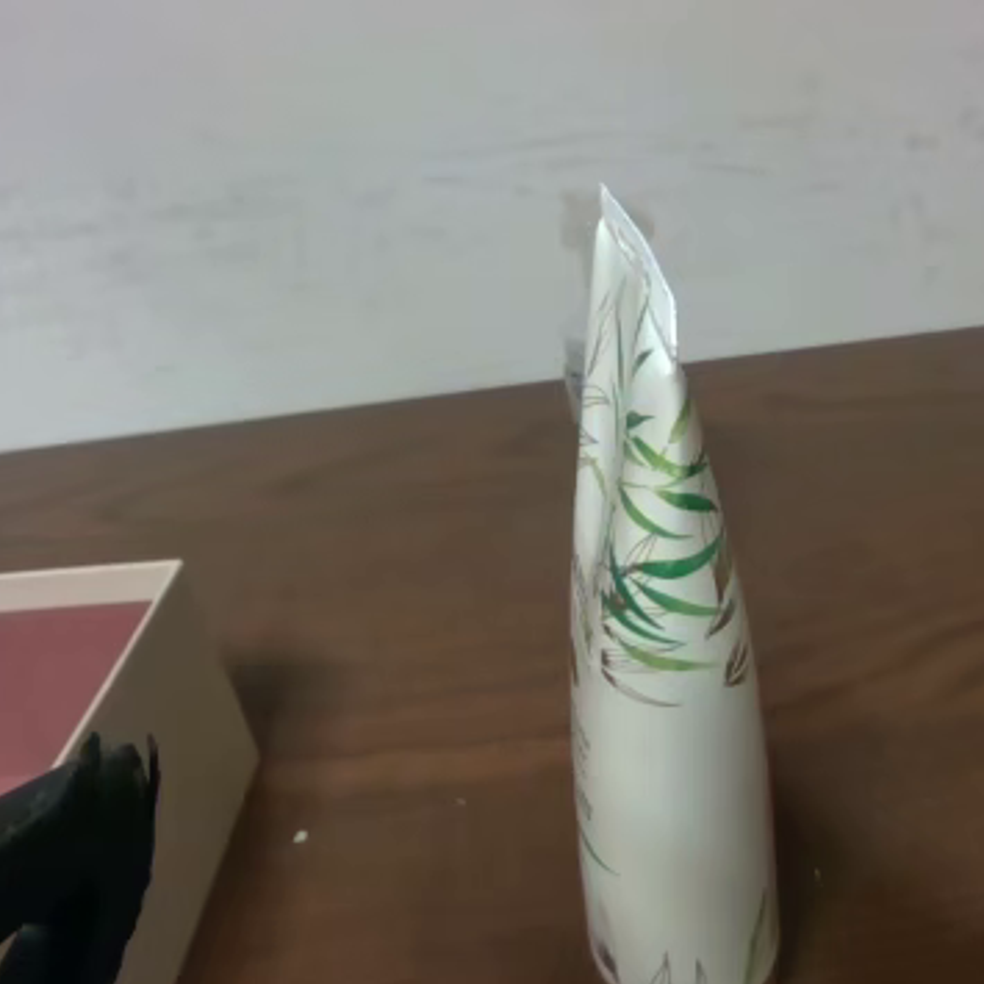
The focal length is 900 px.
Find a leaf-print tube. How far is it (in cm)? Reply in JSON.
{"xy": [669, 733], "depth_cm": 17.6}
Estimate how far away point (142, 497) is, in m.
0.527
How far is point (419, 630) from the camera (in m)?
0.394
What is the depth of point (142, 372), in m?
0.577
